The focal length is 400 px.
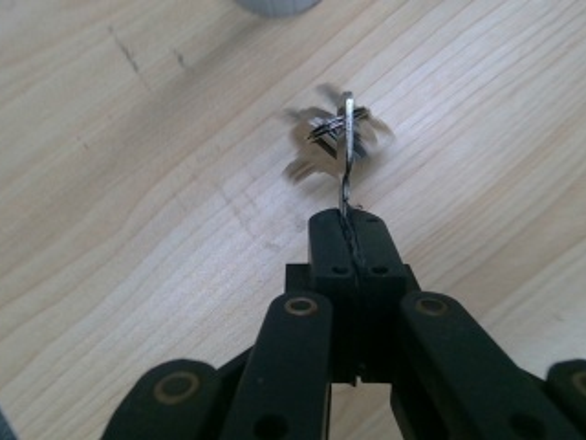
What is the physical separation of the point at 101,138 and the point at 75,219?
41 millimetres

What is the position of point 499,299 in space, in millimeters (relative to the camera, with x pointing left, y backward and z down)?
(-87, -165, 34)

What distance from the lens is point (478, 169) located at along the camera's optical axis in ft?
0.565

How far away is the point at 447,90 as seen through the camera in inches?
7.01

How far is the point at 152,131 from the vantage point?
0.637ft

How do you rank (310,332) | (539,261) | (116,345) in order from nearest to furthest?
(310,332) → (539,261) → (116,345)

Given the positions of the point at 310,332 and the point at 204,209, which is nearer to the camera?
the point at 310,332

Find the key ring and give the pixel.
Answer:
(348, 153)

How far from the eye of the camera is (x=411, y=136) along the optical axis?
0.584 feet

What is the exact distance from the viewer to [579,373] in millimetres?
56

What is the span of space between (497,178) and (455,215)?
2.4 cm

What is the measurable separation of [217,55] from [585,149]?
0.567 ft

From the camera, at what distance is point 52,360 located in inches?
7.41

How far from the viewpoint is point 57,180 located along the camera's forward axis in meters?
0.198

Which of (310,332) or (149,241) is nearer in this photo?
(310,332)

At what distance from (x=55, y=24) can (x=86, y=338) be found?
16.0 cm

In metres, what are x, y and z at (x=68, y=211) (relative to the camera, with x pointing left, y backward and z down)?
(0.109, -0.195, -0.004)

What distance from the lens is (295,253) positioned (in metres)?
0.179
